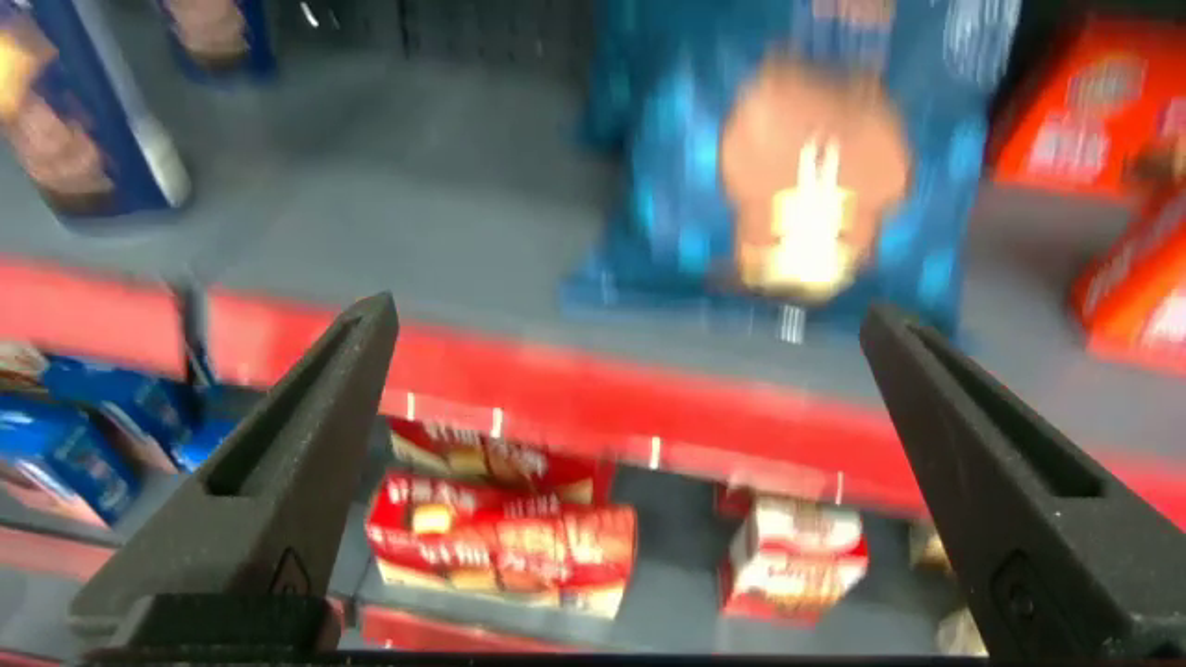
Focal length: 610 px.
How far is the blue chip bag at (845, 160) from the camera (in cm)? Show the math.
True size ≈ 16.3 cm
Endpoints: (630, 127), (976, 180)
Apparent size = sqrt((976 - 630)^2 + (180 - 127)^2) = 350 px
Depth = focal length * true size / apparent size = 610 * 16.3 / 350 = 28.4 cm
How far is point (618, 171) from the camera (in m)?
0.402
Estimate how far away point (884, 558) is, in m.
0.676
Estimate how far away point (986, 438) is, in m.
0.087
